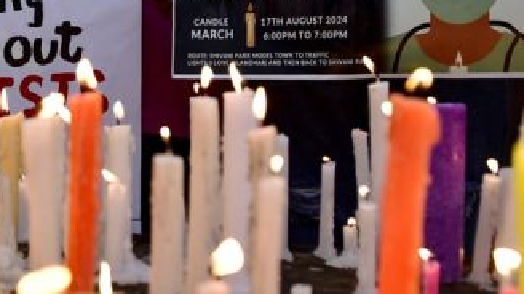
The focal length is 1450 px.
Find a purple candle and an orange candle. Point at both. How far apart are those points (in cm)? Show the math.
Purple candle: pixel (448, 192), depth ≈ 95.1 cm
Orange candle: pixel (406, 285), depth ≈ 70.6 cm
Difference across the image ≈ 8.1 cm
Depth difference = 95.1 - 70.6 = 24.5 cm
Total distance = √(difference across the image² + depth difference²) = √(8.1² + 24.5²) = 25.8 cm
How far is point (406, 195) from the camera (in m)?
0.70
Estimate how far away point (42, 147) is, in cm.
84.6
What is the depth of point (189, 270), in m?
0.84
